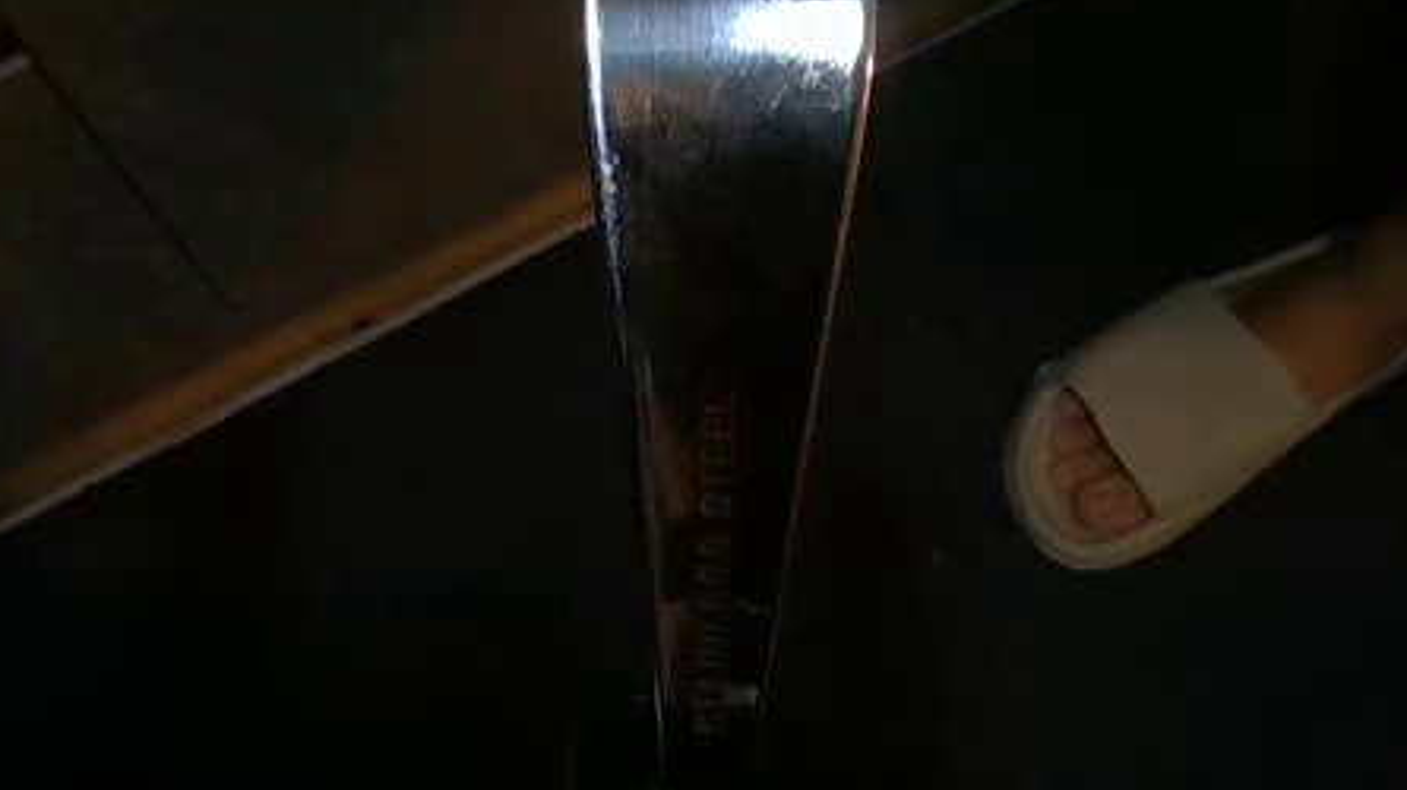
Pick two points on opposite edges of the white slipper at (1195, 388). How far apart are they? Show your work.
Real span ≈ 10.4 cm
Edge pixels: (1138, 310), (1258, 473)
Span in the image = √((1258 − 1138)² + (473 − 310)²) = 202 px
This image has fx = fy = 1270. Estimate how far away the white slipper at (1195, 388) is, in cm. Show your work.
Depth = focal length × real span ÷ span in the image = 1270 × 10.4 ÷ 202 = 65.4 cm
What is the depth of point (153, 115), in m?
0.484
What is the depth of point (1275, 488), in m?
0.672
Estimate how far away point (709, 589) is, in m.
0.077
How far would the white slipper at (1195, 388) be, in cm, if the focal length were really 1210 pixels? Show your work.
Depth = focal length × real span ÷ span in the image = 1210 × 10.4 ÷ 202 = 62.3 cm
